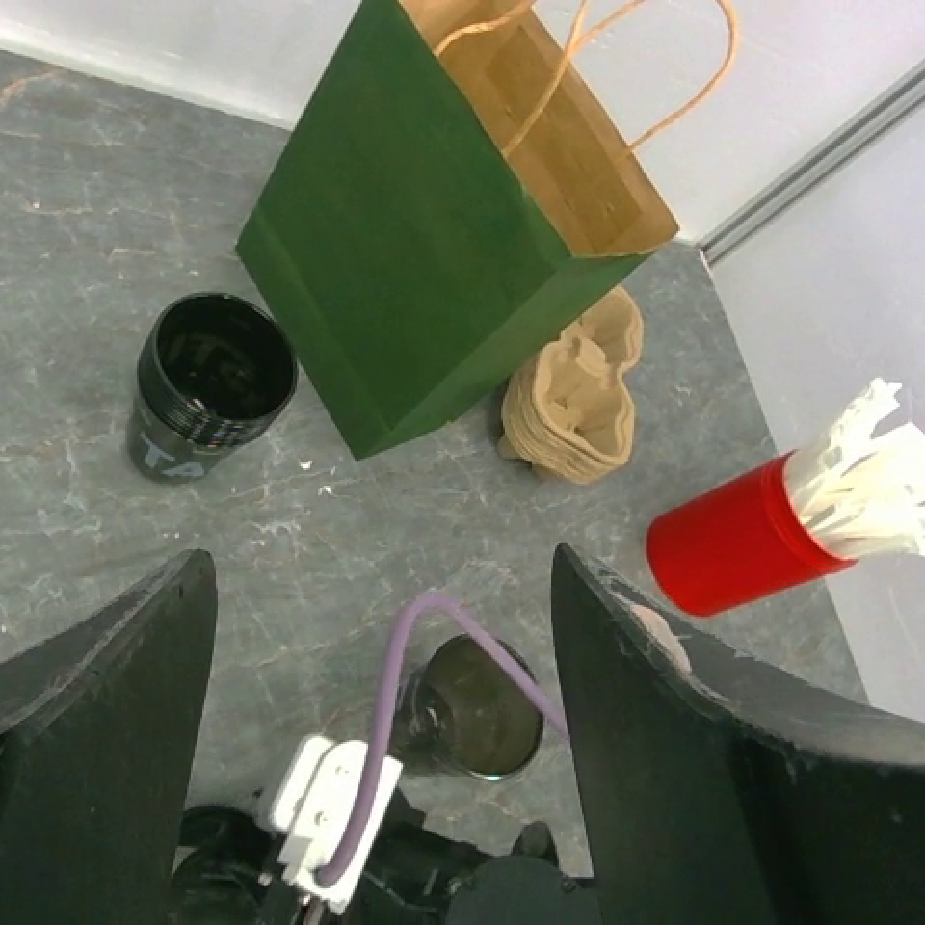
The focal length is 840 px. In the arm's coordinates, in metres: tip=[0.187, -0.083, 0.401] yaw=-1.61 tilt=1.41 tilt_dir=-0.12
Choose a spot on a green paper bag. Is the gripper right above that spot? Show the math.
Green paper bag: pixel (388, 249)
Going straight down, the gripper lands at: (51, 813)
Gap right in the image ≈ 0.128 m
Gap up in the image ≈ 0.333 m
Image right, in the arm's axes = (cos(yaw), sin(yaw)) = (cos(-1.61), sin(-1.61)) = (-0.039, -0.999)
Image up, in the arm's axes = (-sin(yaw), cos(yaw)) = (0.999, -0.039)
Move = gap right × image right + gap up × image up = 0.128 × (-0.039, -0.999) + 0.333 × (0.999, -0.039) = (0.328, -0.141) m
Goal = tip + move = (0.187, -0.083) + (0.328, -0.141) = (0.515, -0.224) m
Distance to move = √(0.328² + (-0.141)²) = 0.357 m
Lined up (within 0.02 m)? 0.357 ≥ 0.02, so no
